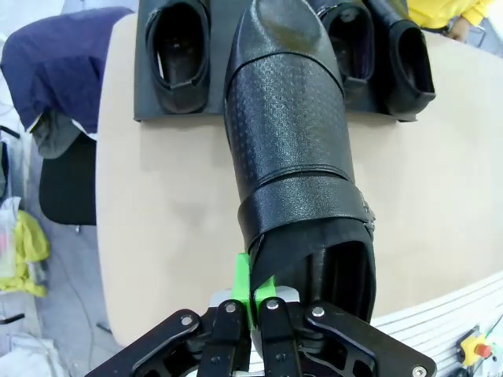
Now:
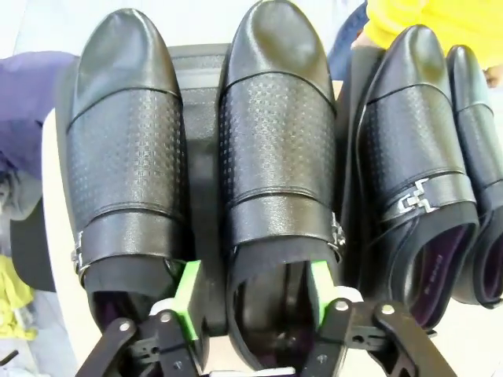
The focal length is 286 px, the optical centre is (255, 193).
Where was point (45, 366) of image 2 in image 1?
[49, 330]
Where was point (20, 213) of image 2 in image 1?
[54, 153]
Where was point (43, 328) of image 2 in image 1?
[53, 289]
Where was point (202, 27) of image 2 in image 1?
hidden
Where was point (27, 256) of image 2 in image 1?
[54, 190]
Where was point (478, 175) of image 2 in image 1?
[379, 13]
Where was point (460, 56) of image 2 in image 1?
out of view
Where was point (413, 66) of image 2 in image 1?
out of view
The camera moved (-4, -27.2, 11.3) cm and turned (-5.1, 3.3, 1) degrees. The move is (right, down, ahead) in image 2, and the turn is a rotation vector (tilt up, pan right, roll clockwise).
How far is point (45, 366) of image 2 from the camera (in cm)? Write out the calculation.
Same point in image 1: (49, 330)
Lens distortion: too large to triangulate
Depth ≈ 103.2 cm
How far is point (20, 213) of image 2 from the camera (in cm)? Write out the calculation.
Same point in image 1: (54, 153)
Lens distortion: too large to triangulate
Depth ≈ 68.7 cm
